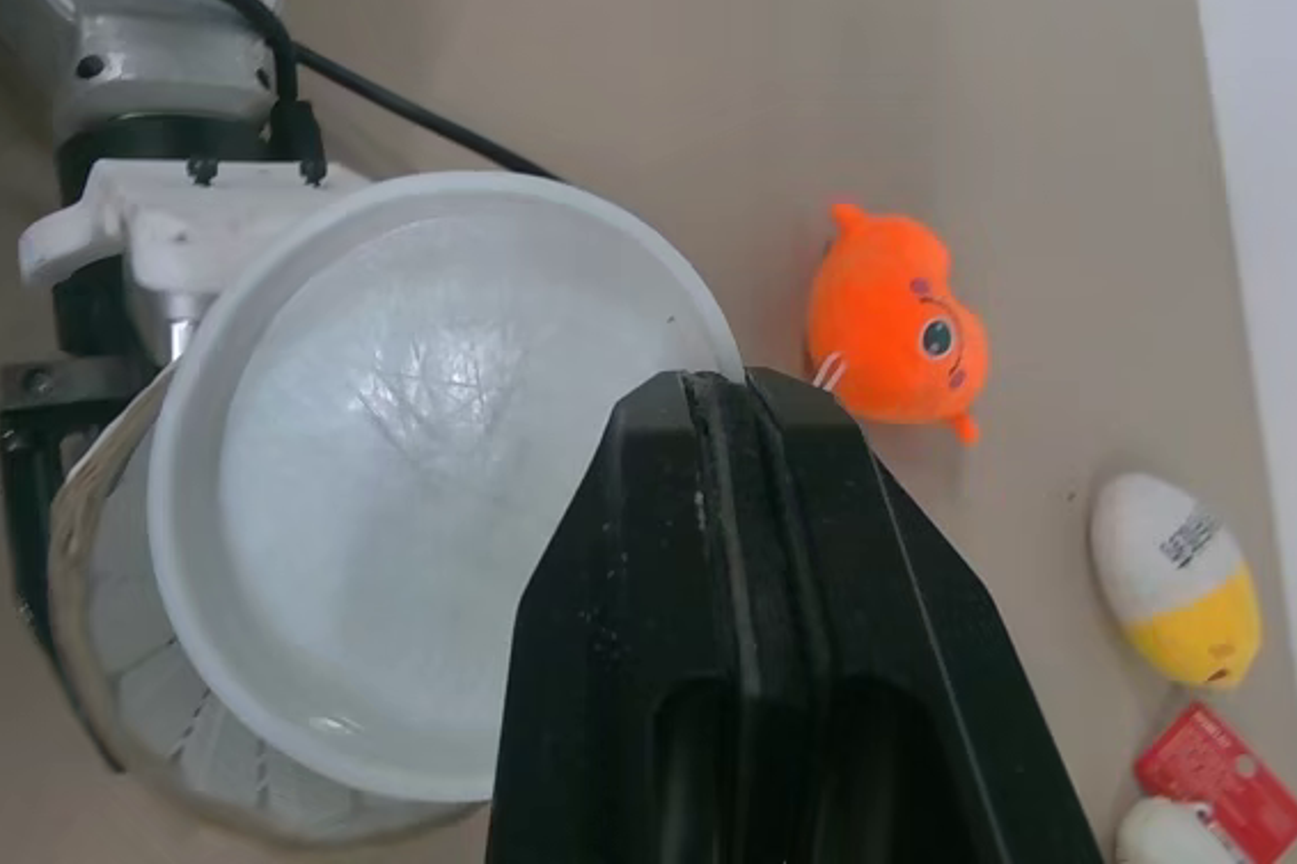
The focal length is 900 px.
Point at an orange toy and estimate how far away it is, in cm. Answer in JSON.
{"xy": [901, 354], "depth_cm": 33.2}
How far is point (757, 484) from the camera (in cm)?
7.3
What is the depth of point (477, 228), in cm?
10.4
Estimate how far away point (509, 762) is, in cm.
5.6
